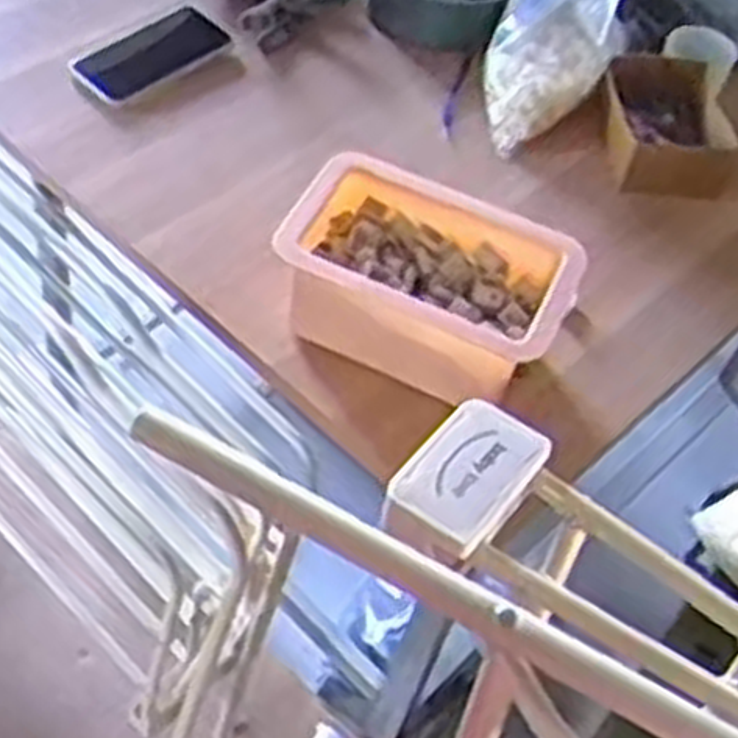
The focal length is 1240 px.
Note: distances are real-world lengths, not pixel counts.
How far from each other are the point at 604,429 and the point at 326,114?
1.272 ft

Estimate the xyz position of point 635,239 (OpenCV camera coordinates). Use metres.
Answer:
(0.233, -0.114, 1.112)

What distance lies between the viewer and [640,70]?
3.735 feet

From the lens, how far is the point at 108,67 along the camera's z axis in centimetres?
111.3

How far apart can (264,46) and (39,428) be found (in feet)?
1.737

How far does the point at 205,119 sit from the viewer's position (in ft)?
3.615

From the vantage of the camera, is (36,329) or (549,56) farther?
(36,329)

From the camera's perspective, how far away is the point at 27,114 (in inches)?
42.17

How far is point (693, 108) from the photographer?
1154 millimetres

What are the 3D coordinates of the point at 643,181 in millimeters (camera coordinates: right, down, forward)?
(240, -165, 1111)

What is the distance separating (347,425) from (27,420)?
633 millimetres

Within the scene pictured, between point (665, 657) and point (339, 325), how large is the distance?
0.391m

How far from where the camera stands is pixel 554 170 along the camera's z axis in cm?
112.0

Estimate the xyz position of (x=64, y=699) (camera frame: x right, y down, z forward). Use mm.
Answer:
(-369, 401, 1481)

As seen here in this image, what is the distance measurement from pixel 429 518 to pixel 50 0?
0.775 meters

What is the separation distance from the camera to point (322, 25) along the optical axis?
1177mm

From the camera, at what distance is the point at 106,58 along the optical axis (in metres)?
1.110

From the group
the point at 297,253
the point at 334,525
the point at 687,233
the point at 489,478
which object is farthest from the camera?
the point at 687,233

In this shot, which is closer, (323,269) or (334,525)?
(334,525)

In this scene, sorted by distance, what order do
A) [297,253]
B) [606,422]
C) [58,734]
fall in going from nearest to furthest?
[297,253]
[606,422]
[58,734]

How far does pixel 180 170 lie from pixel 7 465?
1.702ft

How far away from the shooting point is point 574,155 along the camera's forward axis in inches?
44.04

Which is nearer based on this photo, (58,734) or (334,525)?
(334,525)
